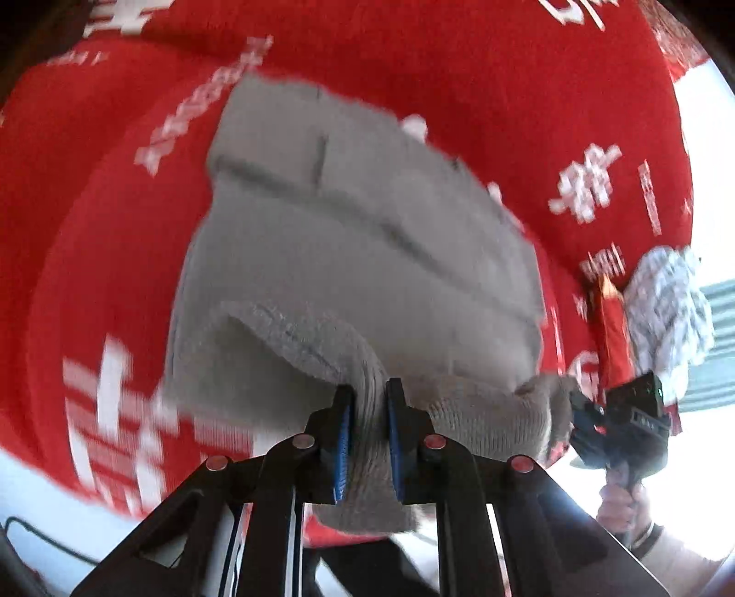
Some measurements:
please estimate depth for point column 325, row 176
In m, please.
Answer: 0.20m
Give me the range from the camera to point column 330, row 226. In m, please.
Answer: 0.19m
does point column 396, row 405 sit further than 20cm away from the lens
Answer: no
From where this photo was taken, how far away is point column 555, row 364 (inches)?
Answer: 17in
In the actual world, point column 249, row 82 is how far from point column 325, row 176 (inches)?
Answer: 5in
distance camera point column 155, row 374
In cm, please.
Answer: 12cm
